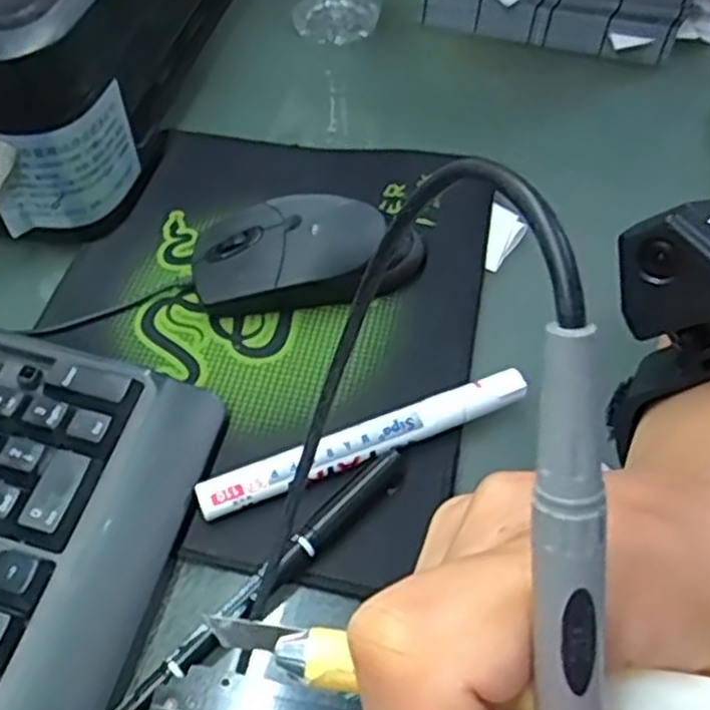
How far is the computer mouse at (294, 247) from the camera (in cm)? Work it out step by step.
Opposite edges: (191, 264), (422, 238)
Actual size across the view ~ 11.4 cm
Apparent size = sqrt((422 - 191)**2 + (264 - 238)**2) = 232 px
Focal length ~ 790 px
Distance = focal length * actual size / apparent size = 790 * 11.4 / 232 = 38.8 cm
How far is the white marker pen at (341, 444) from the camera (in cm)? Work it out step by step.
Opposite edges: (198, 504), (526, 382)
Actual size across the view ~ 14.5 cm
Apparent size = sqrt((526 - 198)**2 + (504 - 382)**2) = 350 px
Distance = focal length * actual size / apparent size = 790 * 14.5 / 350 = 32.7 cm
